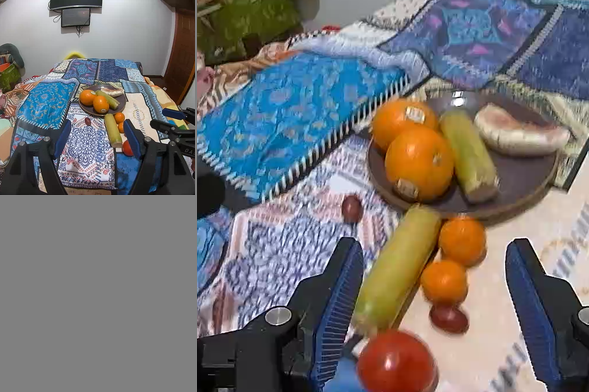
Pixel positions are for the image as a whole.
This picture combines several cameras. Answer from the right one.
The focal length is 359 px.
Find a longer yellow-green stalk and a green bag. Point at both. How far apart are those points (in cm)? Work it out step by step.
Longer yellow-green stalk: at (399, 267), depth ≈ 24.9 cm
Green bag: at (240, 15), depth ≈ 125.7 cm
Difference across the image ≈ 103.6 cm
Depth difference = 125.7 - 24.9 = 100.8 cm
Straight-line distance = √(difference across the image² + depth difference²) = √(103.6² + 100.8²) = 144.5 cm
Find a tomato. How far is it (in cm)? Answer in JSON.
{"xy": [396, 366], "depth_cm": 18.3}
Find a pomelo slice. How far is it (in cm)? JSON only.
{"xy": [520, 131], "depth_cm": 34.4}
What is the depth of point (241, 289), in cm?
26.0
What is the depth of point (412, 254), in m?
0.26
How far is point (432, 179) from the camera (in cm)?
29.8
